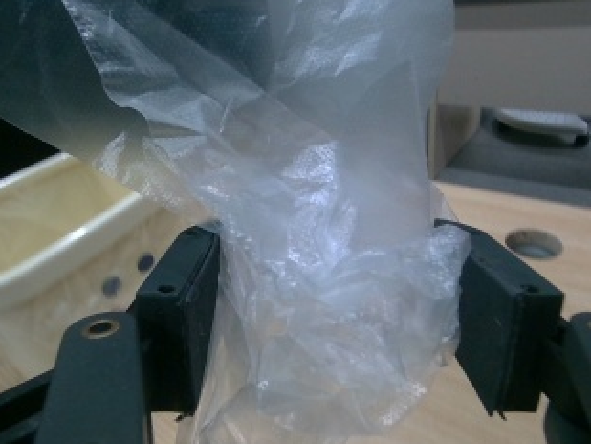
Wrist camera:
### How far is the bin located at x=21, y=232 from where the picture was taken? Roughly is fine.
~350 millimeters.

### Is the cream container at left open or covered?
The cream container is open at the top.

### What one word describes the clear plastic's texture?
Crinkled

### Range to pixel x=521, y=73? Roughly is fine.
~1291 millimeters.

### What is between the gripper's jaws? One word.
Bag

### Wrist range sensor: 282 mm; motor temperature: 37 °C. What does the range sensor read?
The wrist range sensor reads 282 mm.

